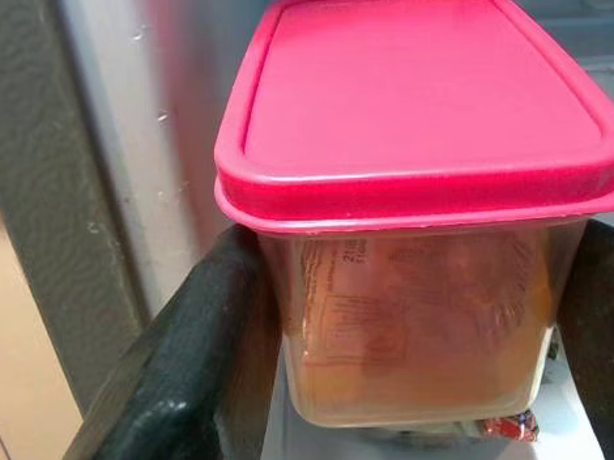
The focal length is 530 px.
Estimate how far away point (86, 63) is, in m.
0.095
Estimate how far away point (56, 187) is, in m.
0.104
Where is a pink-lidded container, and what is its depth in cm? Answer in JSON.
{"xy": [418, 154], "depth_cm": 7.4}
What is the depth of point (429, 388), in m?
0.106
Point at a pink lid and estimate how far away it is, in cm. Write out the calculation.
Location: (401, 107)
Edges: (225, 117), (606, 99)
Size in pixels = √((606 - 225)² + (117 - 99)²) = 381 px
True size ≈ 6.2 cm
Depth = focal length × true size / size in pixels = 530 × 6.2 / 381 = 8.6 cm
